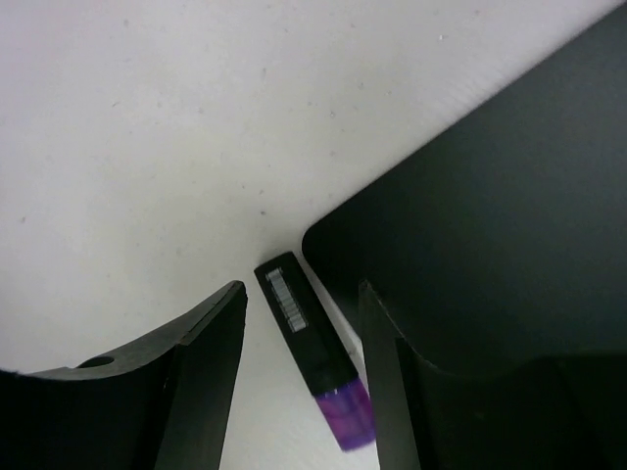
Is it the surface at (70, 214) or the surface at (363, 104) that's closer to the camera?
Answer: surface at (363, 104)
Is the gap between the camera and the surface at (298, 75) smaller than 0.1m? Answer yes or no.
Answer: No
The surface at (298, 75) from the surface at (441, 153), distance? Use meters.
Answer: 0.080
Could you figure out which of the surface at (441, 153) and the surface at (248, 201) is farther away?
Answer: surface at (248, 201)
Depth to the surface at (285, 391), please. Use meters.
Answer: 0.208
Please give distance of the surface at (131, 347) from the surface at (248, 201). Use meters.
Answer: 0.127
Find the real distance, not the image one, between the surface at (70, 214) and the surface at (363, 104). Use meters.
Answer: 0.183
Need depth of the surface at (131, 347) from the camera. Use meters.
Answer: 0.085
